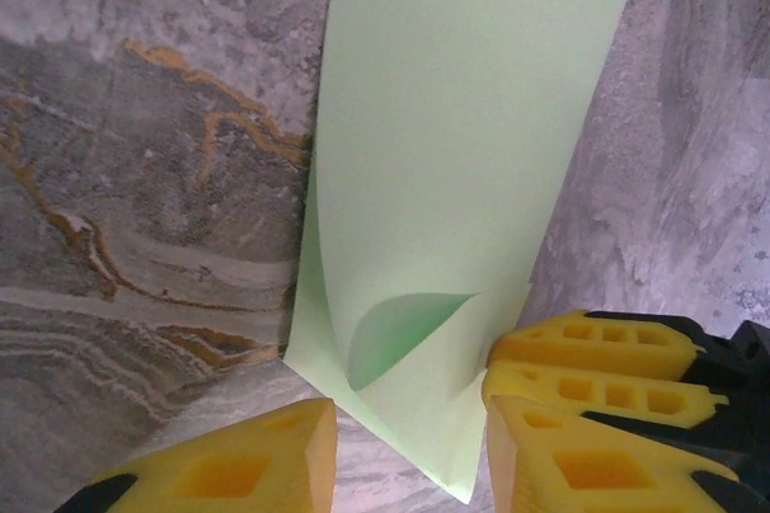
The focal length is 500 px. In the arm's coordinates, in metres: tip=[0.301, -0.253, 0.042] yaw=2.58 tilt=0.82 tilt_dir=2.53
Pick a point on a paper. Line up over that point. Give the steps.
Paper: at (468, 38)
Going straight down, the gripper lands at: (318, 355)
Error right in the picture ~ 0.045 m
Error up in the picture ~ 0.062 m
Picture right, in the arm's axes = (cos(yaw), sin(yaw)) = (cos(2.58), sin(2.58)) = (-0.846, 0.533)
Picture up, in the arm's axes = (-sin(yaw), cos(yaw)) = (-0.533, -0.846)
Move = error right * picture right + error up * picture up = 0.045 * (-0.846, 0.533) + 0.062 * (-0.533, -0.846) = (-0.071, -0.028) m
Goal = tip + move = (0.301, -0.253) + (-0.071, -0.028) = (0.230, -0.281) m
Distance to move = sqrt((-0.071)**2 + (-0.028)**2) = 0.076 m
Already lined up (within 0.02 m)? 0.076 >= 0.02, so no
